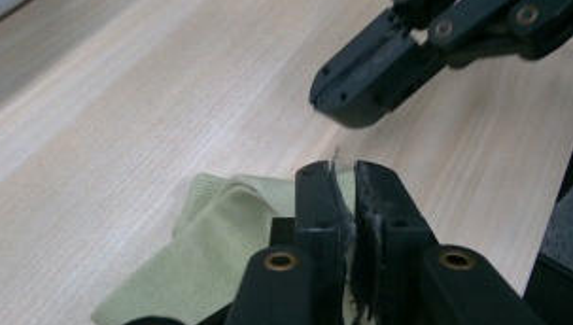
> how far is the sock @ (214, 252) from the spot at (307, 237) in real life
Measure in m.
roughly 0.08m
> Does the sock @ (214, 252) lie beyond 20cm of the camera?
No.
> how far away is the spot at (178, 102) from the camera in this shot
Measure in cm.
The camera is 18cm from the spot at (178, 102).
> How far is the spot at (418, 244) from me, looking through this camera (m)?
Roughly 0.07m.
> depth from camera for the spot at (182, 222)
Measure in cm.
It's about 16cm away.
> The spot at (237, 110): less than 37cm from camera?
Yes.
